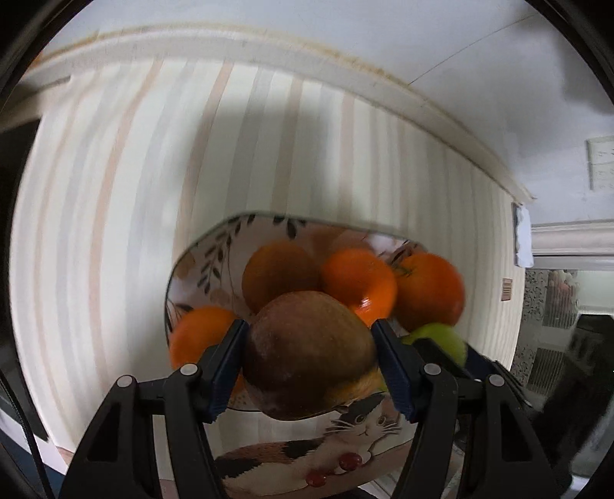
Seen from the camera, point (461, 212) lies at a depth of 30 cm.
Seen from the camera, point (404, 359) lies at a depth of 8 cm.
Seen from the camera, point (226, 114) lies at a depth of 18 cm.
